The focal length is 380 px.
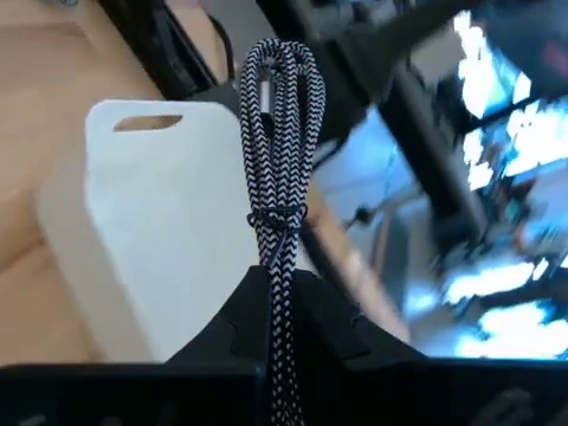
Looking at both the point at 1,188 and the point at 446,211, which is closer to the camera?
the point at 1,188

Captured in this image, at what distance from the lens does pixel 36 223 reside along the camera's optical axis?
0.691 ft

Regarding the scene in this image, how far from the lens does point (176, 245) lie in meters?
0.289

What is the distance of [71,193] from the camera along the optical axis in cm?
18.3

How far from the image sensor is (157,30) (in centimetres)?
33.2

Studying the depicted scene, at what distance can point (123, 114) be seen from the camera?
206 mm

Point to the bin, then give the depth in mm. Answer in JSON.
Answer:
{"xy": [163, 225], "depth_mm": 285}

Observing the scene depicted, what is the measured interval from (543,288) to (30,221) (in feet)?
14.580

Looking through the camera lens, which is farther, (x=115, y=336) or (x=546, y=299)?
(x=546, y=299)

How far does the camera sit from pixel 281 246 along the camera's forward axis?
98 millimetres

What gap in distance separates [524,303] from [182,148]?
169.67 inches

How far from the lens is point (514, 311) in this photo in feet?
12.592

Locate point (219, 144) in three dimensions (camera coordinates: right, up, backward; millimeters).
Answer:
(-51, 53, -297)

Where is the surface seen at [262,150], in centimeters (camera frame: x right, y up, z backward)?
(-0.7, 1.8, -11.1)

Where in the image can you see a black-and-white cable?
(279, 178)

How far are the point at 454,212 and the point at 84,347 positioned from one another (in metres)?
0.673

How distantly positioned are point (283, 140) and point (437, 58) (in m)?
0.805

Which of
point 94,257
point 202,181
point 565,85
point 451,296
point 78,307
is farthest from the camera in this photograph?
point 451,296

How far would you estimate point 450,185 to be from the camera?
28.04 inches
